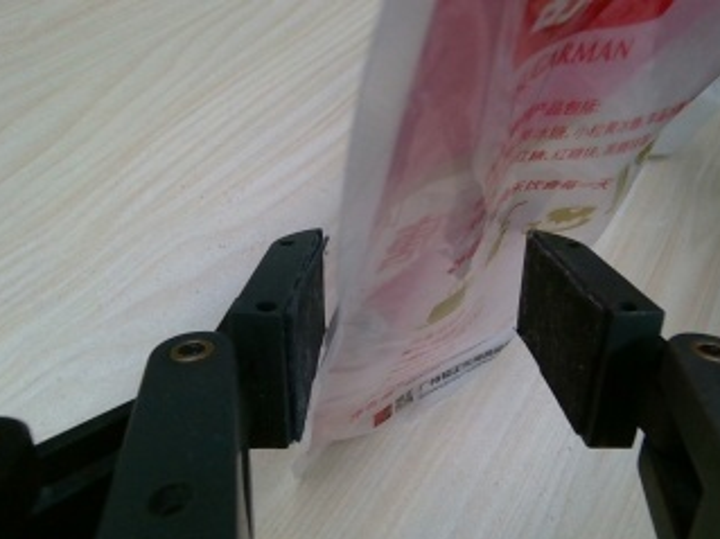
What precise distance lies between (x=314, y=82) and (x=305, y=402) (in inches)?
9.18

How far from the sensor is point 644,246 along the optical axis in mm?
262

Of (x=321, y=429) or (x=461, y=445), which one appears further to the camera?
(x=461, y=445)

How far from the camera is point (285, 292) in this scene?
85 millimetres

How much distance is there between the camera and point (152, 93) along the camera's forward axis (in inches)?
10.27

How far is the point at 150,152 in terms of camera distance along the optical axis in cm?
24.2

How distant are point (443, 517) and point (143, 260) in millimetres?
160

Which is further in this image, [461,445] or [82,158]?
[82,158]

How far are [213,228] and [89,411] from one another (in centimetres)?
8.8

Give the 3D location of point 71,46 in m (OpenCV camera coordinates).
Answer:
(-0.152, -0.118, 0.268)

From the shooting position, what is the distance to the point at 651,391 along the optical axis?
0.246 ft

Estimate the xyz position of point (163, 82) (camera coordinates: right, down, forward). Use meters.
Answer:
(-0.103, -0.099, 0.266)

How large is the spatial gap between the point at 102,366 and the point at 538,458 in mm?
175

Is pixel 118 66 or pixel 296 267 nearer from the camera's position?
pixel 296 267

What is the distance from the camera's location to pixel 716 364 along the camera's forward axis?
2.58 inches

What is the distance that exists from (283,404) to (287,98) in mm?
225

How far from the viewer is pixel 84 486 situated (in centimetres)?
6.6

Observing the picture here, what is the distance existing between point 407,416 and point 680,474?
13.6 centimetres

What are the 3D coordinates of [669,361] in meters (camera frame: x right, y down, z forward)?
(0.046, 0.014, 0.069)

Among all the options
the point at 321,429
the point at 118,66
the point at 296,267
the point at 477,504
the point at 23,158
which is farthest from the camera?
the point at 118,66

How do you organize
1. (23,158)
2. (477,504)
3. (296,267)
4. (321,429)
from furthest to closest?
(23,158) → (477,504) → (321,429) → (296,267)

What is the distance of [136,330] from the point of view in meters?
0.199

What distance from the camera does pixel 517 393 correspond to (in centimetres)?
20.9
